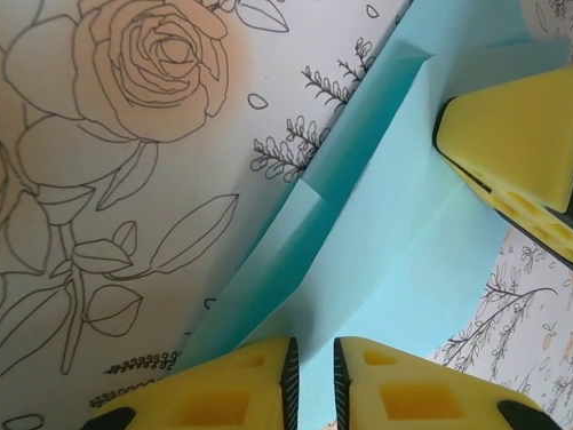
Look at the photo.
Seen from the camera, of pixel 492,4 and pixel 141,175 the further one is pixel 492,4.
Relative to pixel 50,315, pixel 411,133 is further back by 4.4 centimeters.
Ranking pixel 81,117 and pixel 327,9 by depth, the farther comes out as pixel 327,9.
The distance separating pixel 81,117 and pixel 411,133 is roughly 8.0 centimeters.
